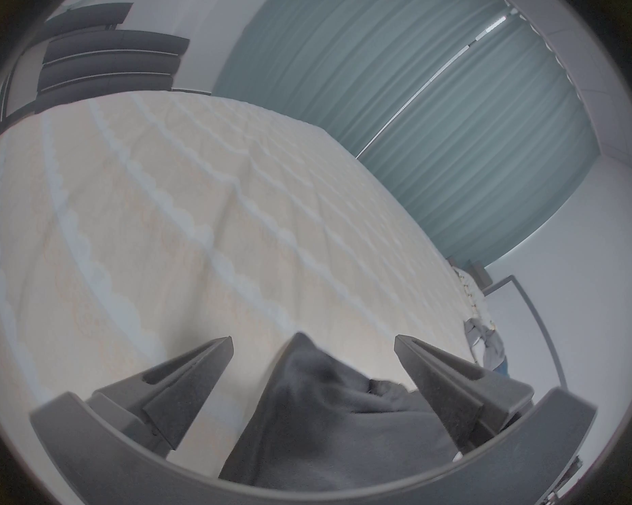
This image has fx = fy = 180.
Q1. Need depth of pixel (244, 281) from the camera.
[1] 0.064 m
[2] 0.031 m
[3] 0.015 m
[4] 0.130 m
A1. 4

Q2. Estimate depth: pixel (294, 111).
[1] 0.878 m
[2] 1.778 m
[3] 1.250 m
[4] 0.617 m
A2. 3

Q3. Find the distance between pixel (244, 281) and pixel (294, 111).
[1] 2.543 m
[2] 1.085 m
[3] 1.661 m
[4] 0.708 m
A3. 3

Q4. Camera distance of pixel (167, 200)?
[1] 0.117 m
[2] 0.079 m
A4. 1

